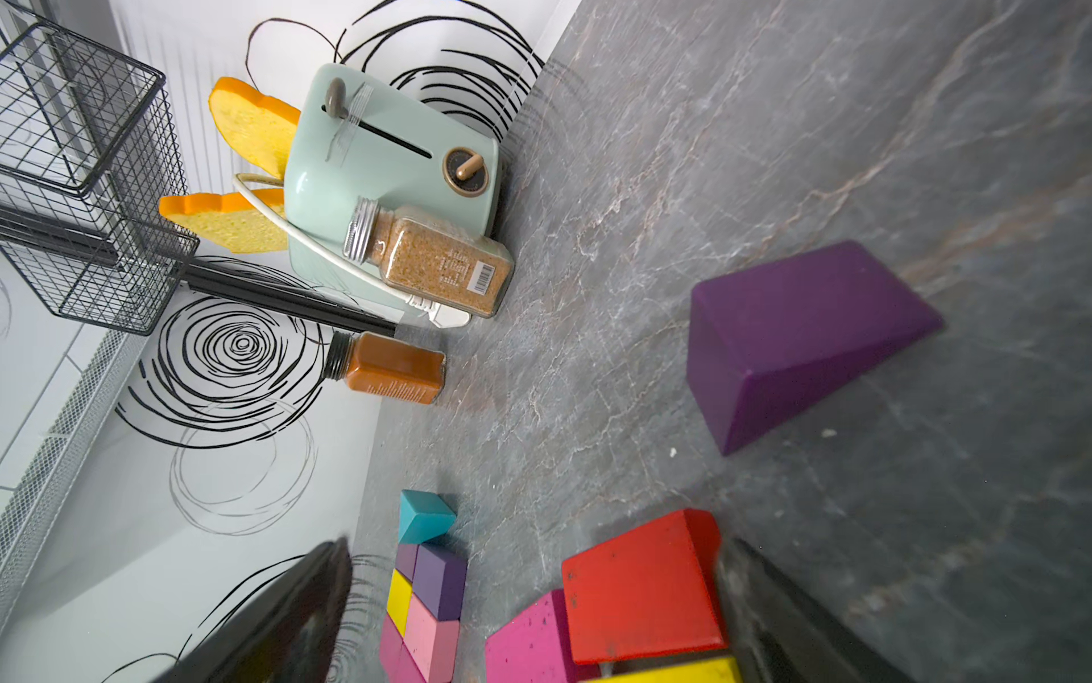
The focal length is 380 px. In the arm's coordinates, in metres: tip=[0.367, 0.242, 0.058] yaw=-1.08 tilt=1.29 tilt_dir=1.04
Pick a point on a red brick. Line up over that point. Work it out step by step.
Red brick: pixel (644, 584)
Where the gripper would land: (648, 559)
Gap right in the picture ≈ -0.003 m
Gap up in the picture ≈ -0.006 m
Picture right, in the arm's axes = (cos(yaw), sin(yaw)) = (cos(-1.08), sin(-1.08)) = (0.471, -0.882)
Picture up, in the arm's axes = (-sin(yaw), cos(yaw)) = (0.882, 0.471)
Move = gap right × picture right + gap up × picture up = -0.003 × (0.471, -0.882) + (-0.006) × (0.882, 0.471) = (-0.007, 0.000) m
Goal = tip + move = (0.367, 0.242) + (-0.007, 0.000) = (0.360, 0.242) m
Distance to move = √((-0.007)² + 0.000²) = 0.007 m
Lined up before the move (within 0.02 m)? 0.007 < 0.02, so yes
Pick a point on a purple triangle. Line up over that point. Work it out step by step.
Purple triangle: pixel (791, 337)
Where the gripper would land: (648, 559)
Gap right in the picture ≈ 0.057 m
Gap up in the picture ≈ 0.040 m
Picture right, in the arm's axes = (cos(yaw), sin(yaw)) = (cos(-1.08), sin(-1.08)) = (0.471, -0.882)
Picture up, in the arm's axes = (-sin(yaw), cos(yaw)) = (0.882, 0.471)
Move = gap right × picture right + gap up × picture up = 0.057 × (0.471, -0.882) + 0.040 × (0.882, 0.471) = (0.062, -0.031) m
Goal = tip + move = (0.367, 0.242) + (0.062, -0.031) = (0.429, 0.211) m
Distance to move = √(0.062² + (-0.031)²) = 0.069 m
Lined up before the move (within 0.02 m)? 0.069 ≥ 0.02, so no
